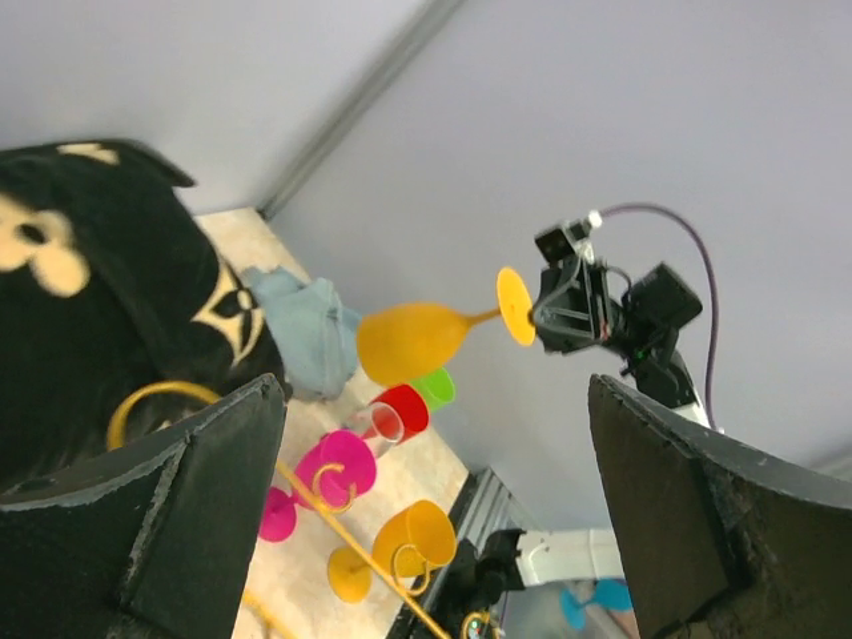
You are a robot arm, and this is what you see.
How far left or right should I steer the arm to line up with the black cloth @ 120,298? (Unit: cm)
left by 29.0 cm
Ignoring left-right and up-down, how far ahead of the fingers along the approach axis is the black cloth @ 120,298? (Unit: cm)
~23.6 cm
